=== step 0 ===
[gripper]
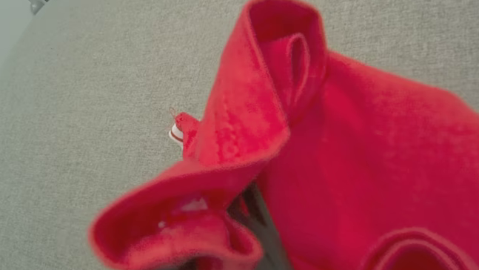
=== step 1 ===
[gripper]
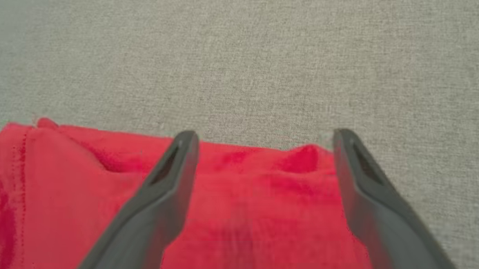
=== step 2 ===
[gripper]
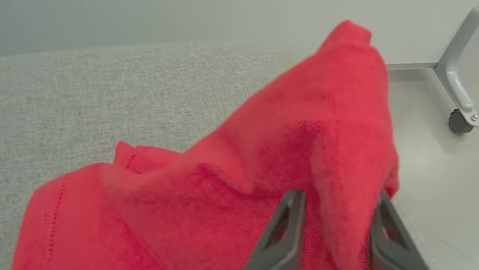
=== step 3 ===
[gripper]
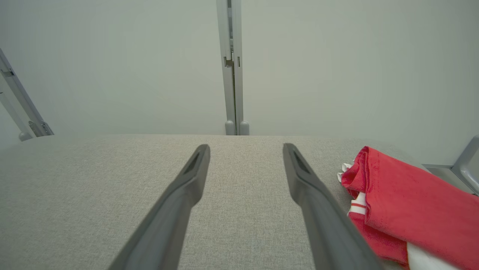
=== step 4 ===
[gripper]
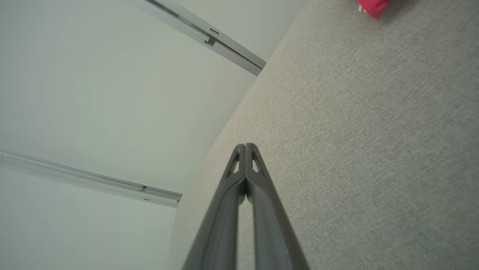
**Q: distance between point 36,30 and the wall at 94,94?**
About 28.9 centimetres

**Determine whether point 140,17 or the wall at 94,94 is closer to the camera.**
Point 140,17

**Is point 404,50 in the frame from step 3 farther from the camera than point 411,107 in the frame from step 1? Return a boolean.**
True

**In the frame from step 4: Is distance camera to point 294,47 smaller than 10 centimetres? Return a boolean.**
False

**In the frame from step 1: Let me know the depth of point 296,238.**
About 13.6 centimetres

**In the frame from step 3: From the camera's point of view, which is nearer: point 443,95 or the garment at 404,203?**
The garment at 404,203

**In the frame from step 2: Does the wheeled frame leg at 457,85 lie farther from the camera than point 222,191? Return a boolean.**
True

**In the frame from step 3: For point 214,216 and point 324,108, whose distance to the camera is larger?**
Point 324,108

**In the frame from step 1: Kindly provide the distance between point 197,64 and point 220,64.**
About 1.9 centimetres

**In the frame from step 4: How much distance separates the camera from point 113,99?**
About 82.4 centimetres

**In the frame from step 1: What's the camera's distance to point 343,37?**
About 22.3 centimetres

